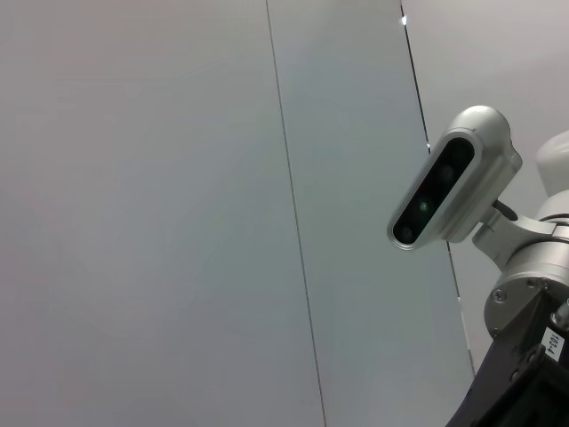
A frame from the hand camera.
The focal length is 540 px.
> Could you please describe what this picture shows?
A silver camera-like device with a dark front is mounted on a robotic arm, in front of plain pale grey panels with thin seams between them.
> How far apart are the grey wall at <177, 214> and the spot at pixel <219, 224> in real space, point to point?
My estimate is 51 millimetres.
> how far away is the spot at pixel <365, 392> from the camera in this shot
I'd estimate 673 millimetres.
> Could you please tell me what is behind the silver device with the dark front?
Pale grey panels are behind it.
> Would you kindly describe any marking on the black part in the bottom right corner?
It has a small white label with dark printed characters.
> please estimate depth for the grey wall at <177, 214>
The depth is 534 millimetres.
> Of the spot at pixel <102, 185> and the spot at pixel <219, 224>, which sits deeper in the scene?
The spot at pixel <219, 224> is the farther one.
